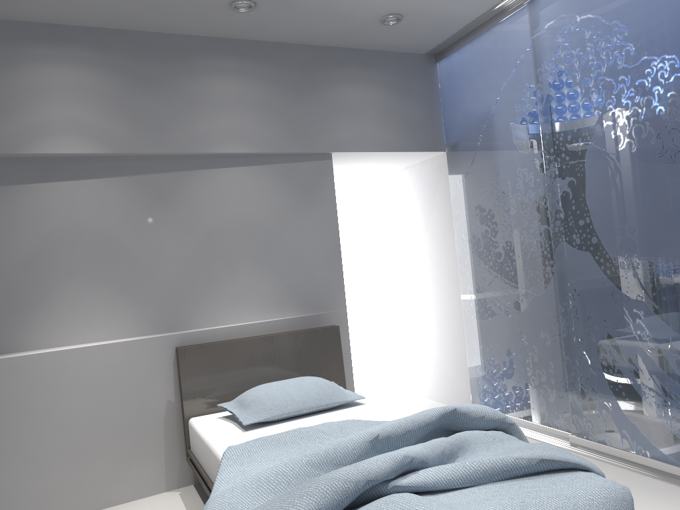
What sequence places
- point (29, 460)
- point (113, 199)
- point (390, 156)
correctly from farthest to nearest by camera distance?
point (390, 156) > point (113, 199) > point (29, 460)

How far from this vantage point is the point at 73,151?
3384 millimetres

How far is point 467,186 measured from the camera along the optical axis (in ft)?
14.0

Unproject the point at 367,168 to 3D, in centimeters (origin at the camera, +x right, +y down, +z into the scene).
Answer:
(23, -72, 492)

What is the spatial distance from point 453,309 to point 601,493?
2808 millimetres

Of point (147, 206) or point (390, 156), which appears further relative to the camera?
point (390, 156)

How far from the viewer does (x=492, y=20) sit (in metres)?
3.88

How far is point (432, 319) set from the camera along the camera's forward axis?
16.0ft

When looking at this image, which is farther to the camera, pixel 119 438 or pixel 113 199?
pixel 113 199

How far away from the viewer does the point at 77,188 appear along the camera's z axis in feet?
11.3

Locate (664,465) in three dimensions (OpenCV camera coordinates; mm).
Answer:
(1617, 1048, 2936)

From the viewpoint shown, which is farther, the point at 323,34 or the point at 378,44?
the point at 378,44

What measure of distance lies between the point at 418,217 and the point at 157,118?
7.55 feet

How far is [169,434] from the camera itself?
3443mm

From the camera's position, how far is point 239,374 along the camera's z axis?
11.6ft

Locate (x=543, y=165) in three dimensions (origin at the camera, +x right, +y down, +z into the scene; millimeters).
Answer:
(1232, -541, 3565)

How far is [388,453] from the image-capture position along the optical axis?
1.91 m

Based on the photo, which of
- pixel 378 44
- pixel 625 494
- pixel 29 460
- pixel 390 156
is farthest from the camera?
pixel 390 156

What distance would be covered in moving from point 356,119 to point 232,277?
143cm

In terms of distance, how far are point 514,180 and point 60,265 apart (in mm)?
2829

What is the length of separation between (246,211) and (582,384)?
2.30 meters

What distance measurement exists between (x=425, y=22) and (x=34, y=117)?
247 cm

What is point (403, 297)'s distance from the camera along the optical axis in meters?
5.31
